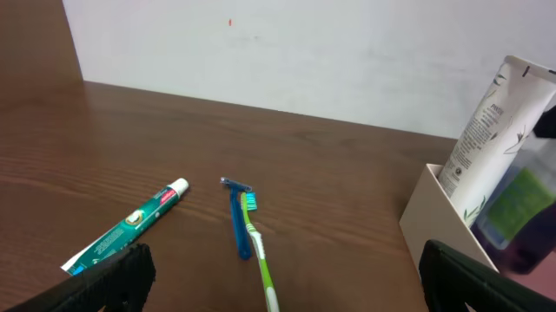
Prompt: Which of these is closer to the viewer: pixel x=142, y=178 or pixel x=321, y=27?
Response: pixel x=142, y=178

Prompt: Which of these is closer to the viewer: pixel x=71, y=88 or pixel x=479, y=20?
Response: pixel x=479, y=20

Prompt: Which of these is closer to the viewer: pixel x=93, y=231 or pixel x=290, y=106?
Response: pixel x=93, y=231

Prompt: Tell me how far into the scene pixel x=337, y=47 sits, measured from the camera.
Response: 53.4 centimeters

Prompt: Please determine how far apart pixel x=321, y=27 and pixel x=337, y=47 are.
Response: 4.8 centimeters

